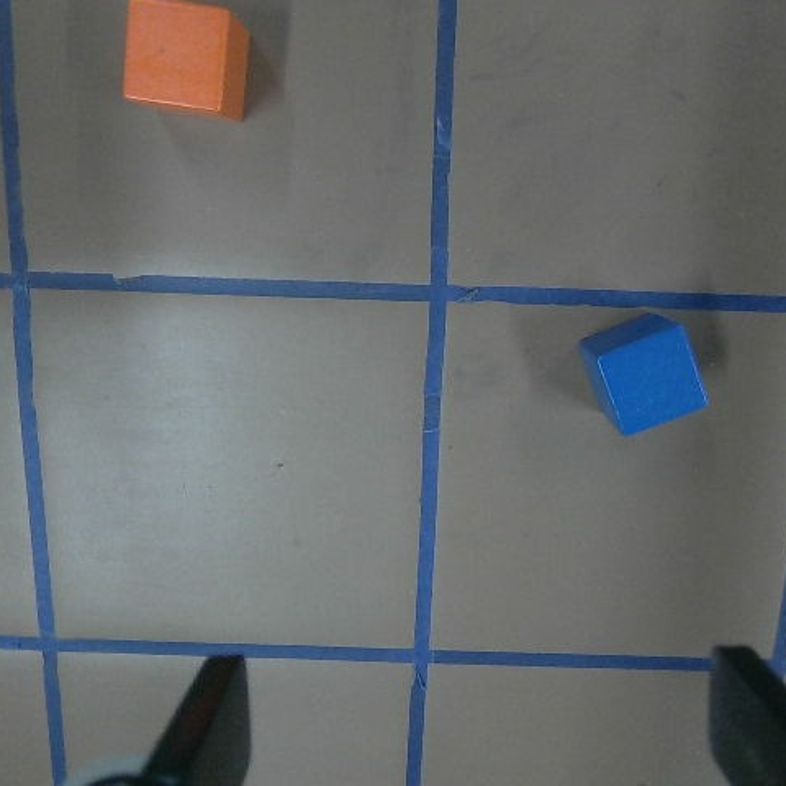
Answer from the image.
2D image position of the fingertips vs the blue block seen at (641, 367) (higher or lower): Lower.
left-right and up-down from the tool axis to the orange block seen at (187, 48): Left: 4.9 inches / up: 7.9 inches.
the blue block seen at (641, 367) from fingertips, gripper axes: Right: 4.2 inches / up: 1.7 inches / forward: 10.0 inches.
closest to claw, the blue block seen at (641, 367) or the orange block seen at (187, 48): The blue block.
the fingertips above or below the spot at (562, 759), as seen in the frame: Above.
